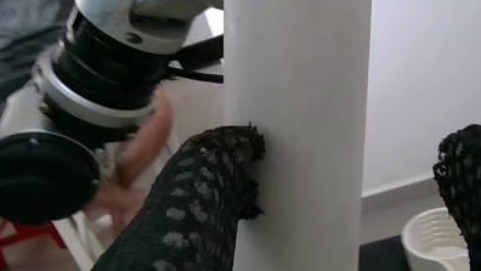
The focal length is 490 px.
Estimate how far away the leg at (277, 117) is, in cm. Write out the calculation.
Physical size ≈ 3.3 cm
Opposite edges: (225, 116), (364, 119)
Size in the image = √((364 - 225)² + (119 - 116)²) = 139 px
Depth = focal length × physical size / size in the image = 490 × 3.3 / 139 = 11.6 cm
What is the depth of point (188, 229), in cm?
6.7
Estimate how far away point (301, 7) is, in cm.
10.5
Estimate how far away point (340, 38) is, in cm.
10.8
